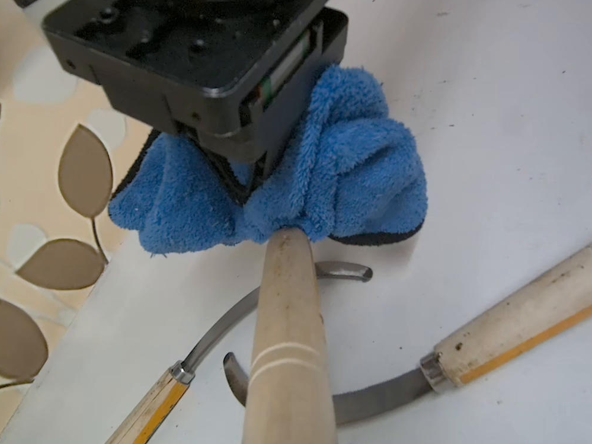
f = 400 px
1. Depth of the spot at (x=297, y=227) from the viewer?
around 18.2 cm
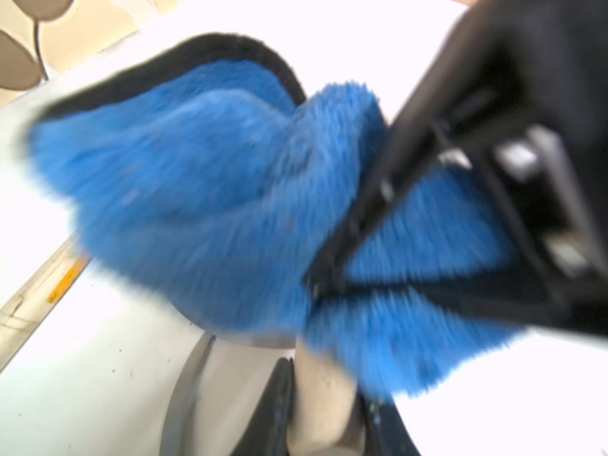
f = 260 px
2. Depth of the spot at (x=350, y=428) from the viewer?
around 6.4 cm
